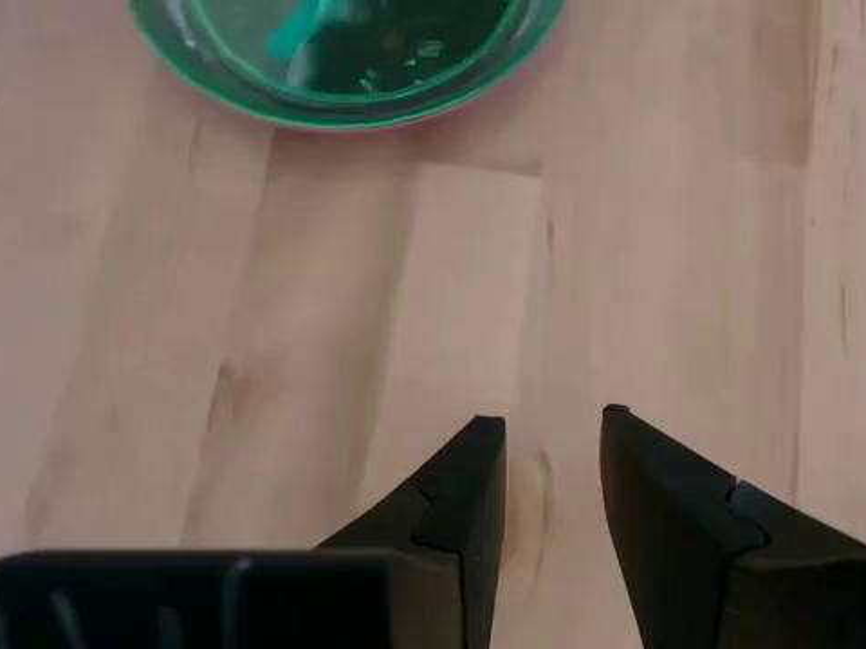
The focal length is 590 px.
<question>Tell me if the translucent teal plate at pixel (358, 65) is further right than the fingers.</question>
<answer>No</answer>
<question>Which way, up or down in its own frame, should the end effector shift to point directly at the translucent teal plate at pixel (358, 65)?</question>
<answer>It's up.</answer>
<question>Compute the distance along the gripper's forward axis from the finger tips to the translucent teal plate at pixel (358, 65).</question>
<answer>Looks like 4.7 in.</answer>
